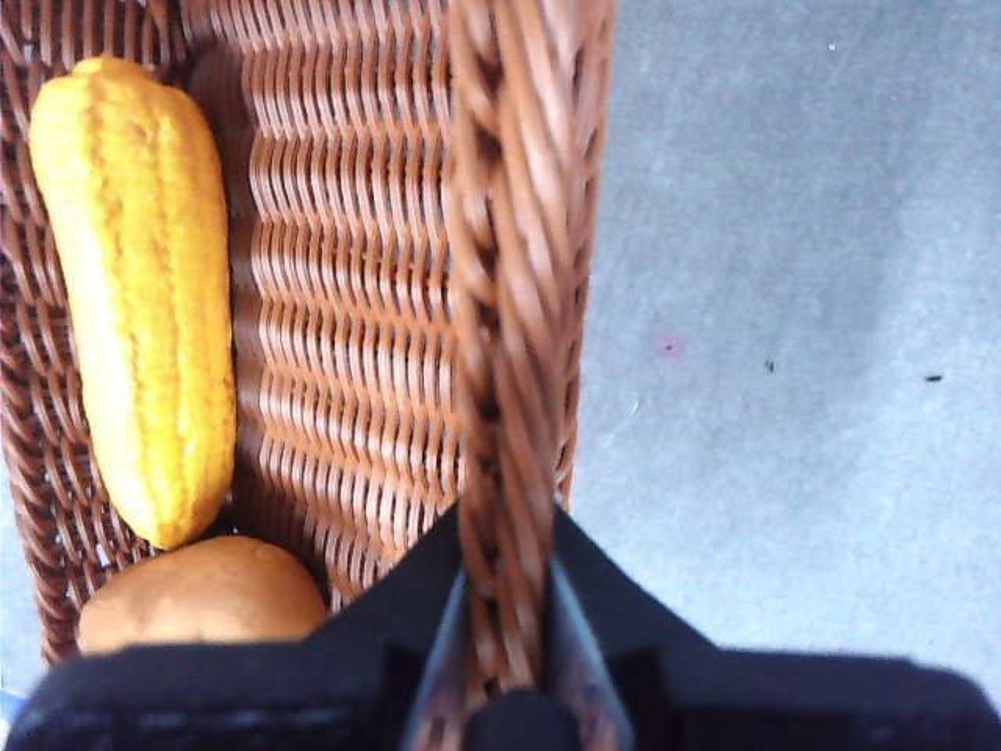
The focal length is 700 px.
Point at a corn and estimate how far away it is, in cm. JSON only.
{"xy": [138, 290], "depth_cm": 18.9}
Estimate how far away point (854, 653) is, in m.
0.27
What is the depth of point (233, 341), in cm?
21.9
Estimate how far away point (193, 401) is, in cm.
20.5
